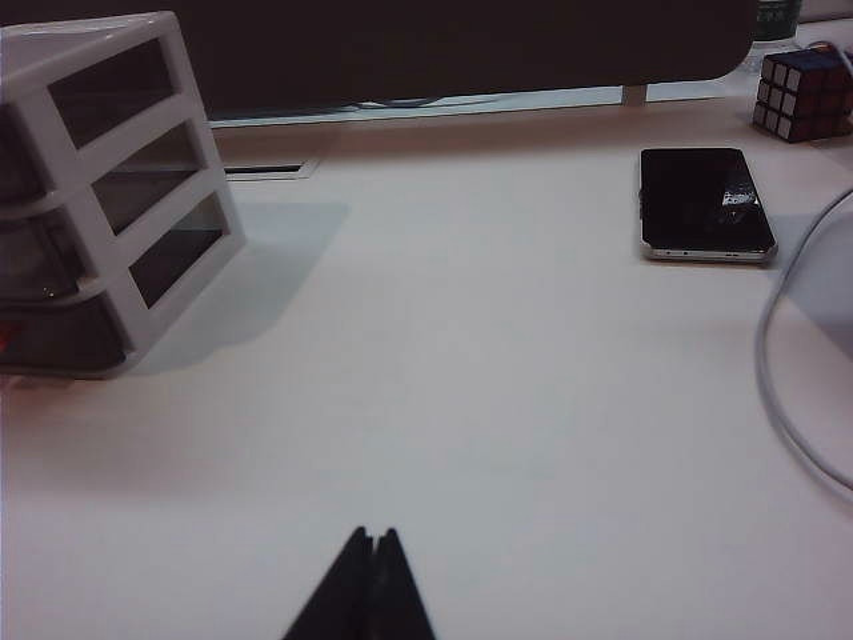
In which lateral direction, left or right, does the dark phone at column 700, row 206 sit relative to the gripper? right
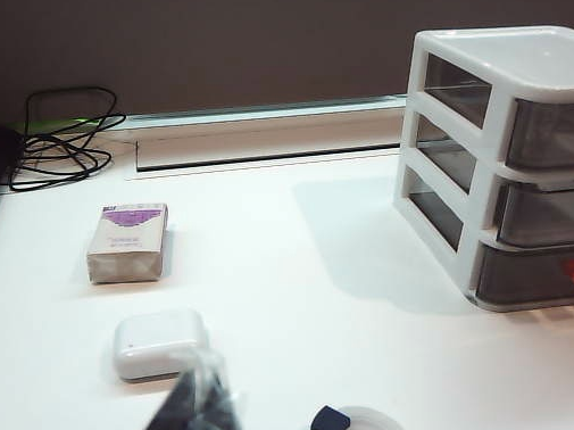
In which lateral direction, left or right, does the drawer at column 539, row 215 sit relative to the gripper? right
